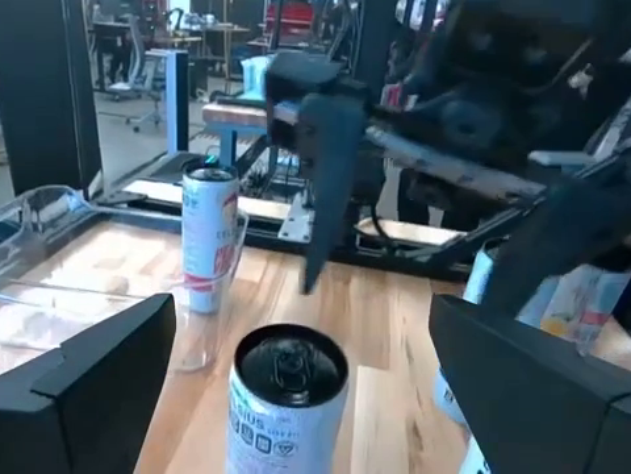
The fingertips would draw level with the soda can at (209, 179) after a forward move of 11.5 inches.
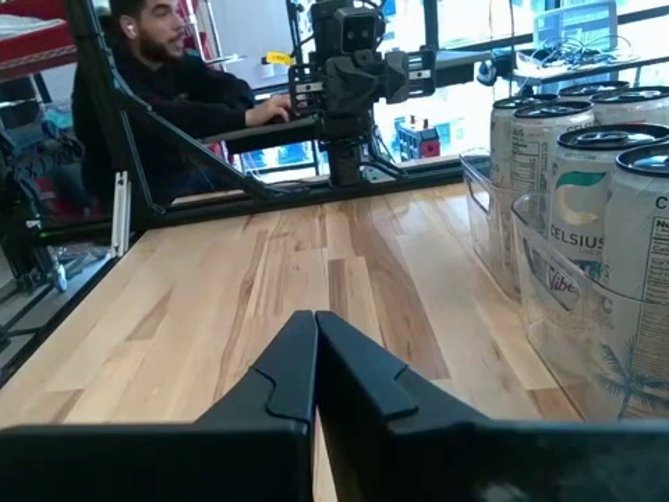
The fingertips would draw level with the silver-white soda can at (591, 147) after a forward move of 6.6 inches.
